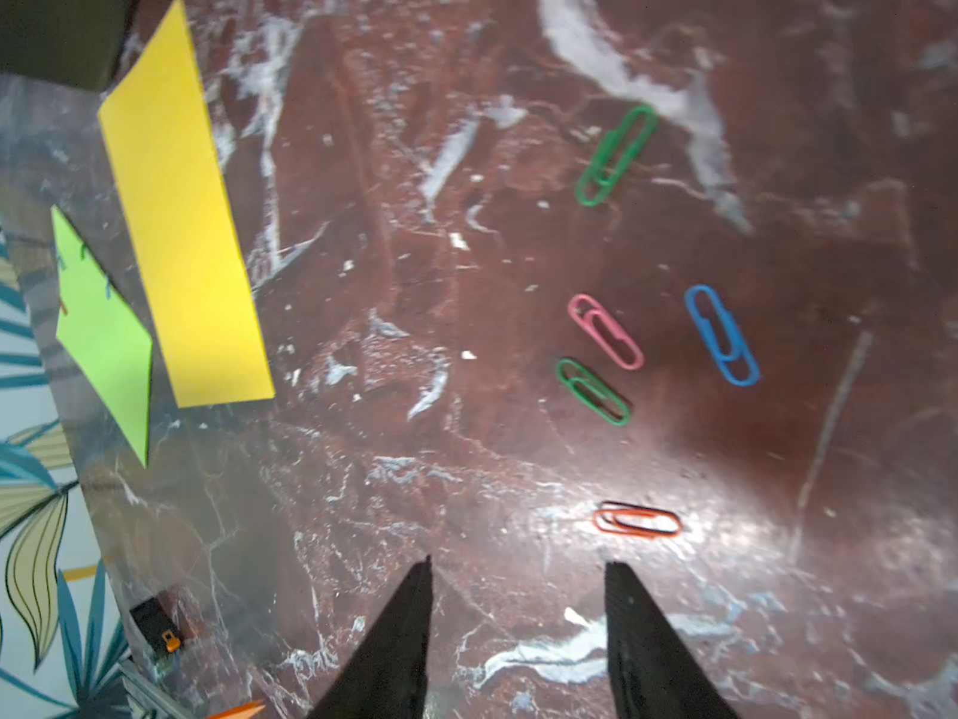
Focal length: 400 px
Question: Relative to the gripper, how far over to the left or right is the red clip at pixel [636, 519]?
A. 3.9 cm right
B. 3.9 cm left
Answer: A. 3.9 cm right

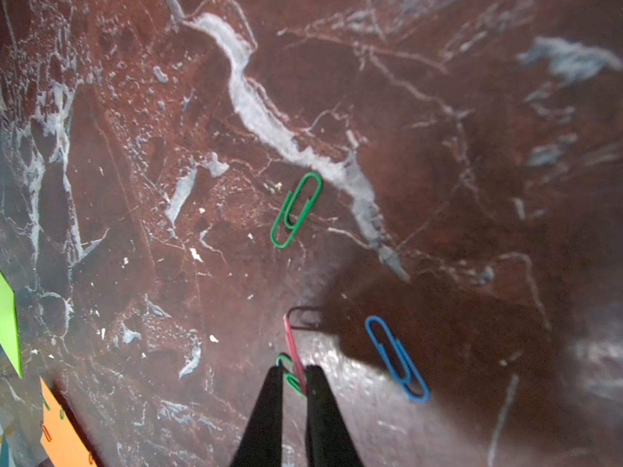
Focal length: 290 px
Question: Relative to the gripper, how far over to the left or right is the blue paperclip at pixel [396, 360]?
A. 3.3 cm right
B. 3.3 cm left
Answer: A. 3.3 cm right

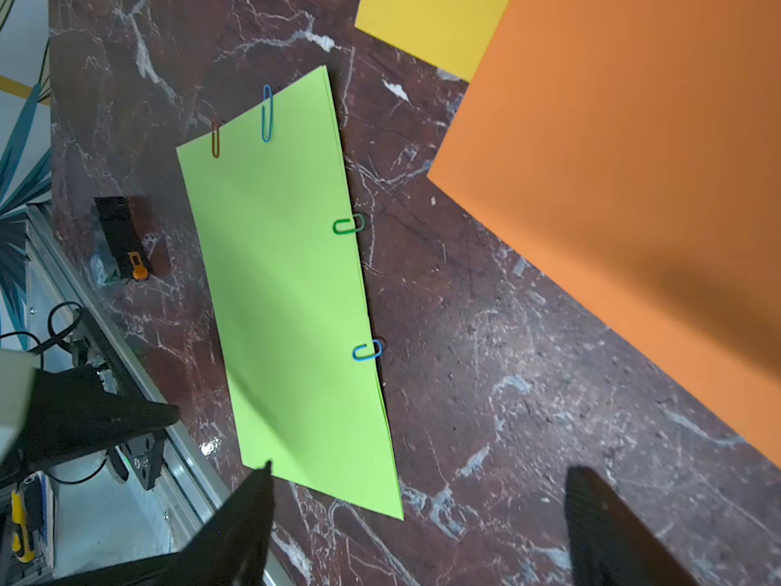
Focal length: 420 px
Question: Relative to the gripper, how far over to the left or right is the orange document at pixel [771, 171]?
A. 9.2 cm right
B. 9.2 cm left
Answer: A. 9.2 cm right

